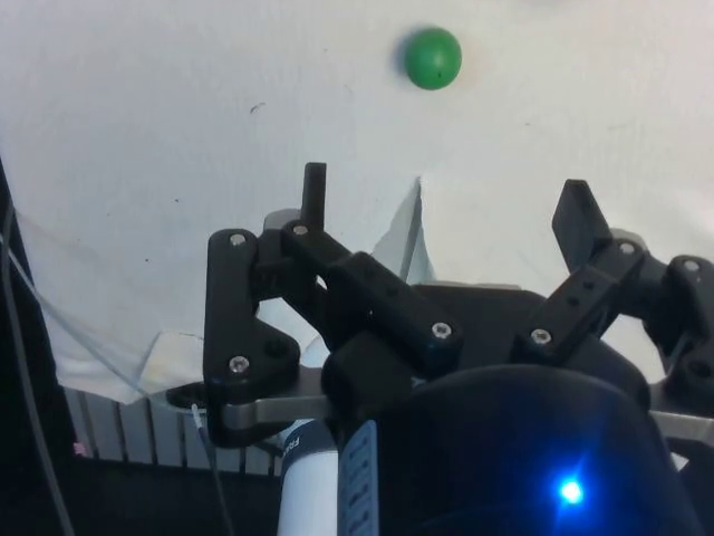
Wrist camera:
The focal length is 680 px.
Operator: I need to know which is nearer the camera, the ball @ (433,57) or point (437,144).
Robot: ball @ (433,57)
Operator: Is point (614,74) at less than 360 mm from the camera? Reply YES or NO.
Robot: NO
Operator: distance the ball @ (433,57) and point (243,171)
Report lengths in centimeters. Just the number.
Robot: 20.6
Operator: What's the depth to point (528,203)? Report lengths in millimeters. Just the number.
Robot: 613
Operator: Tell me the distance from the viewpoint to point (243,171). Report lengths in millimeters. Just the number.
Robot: 607
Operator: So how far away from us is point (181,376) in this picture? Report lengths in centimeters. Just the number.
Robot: 80.0
